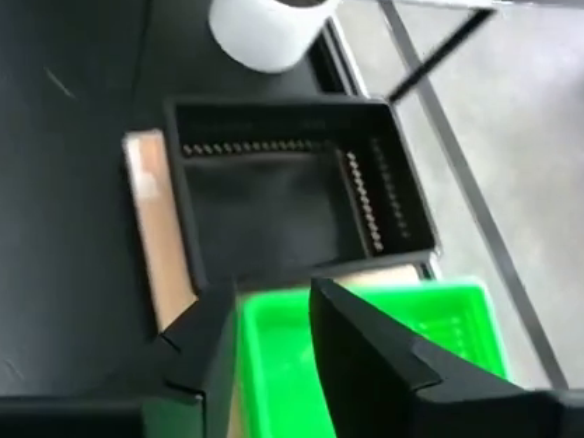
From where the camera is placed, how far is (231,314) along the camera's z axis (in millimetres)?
84

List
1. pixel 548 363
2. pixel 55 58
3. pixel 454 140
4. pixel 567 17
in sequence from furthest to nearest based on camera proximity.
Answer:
pixel 567 17 > pixel 454 140 > pixel 548 363 > pixel 55 58

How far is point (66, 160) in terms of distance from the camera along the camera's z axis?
12.56 inches

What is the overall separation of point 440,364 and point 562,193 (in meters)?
1.873

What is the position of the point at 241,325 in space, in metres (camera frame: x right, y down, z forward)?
(-0.025, 0.053, 0.223)

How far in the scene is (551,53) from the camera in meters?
2.010

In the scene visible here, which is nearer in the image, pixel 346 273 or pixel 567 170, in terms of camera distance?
pixel 346 273

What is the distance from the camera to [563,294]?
1520 mm

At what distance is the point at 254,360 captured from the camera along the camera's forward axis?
219 mm

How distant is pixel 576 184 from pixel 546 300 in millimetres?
518

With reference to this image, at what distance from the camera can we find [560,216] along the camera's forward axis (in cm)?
165.1

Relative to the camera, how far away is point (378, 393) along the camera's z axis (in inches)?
2.76

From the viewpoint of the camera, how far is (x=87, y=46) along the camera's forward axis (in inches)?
14.16

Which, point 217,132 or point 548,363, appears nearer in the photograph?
point 217,132

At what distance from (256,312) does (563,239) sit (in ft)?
5.450

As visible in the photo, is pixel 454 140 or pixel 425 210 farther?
pixel 454 140

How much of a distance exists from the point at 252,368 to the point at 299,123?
0.539 ft

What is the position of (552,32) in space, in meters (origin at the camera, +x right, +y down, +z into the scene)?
(1.099, -0.792, 2.077)

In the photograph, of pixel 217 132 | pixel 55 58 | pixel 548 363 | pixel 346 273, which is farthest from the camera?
pixel 548 363

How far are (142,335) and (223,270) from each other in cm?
7.3

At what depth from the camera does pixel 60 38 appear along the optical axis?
0.353m

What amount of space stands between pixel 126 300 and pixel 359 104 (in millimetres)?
205

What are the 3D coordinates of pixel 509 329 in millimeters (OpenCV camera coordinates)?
(622, 321, 1386)
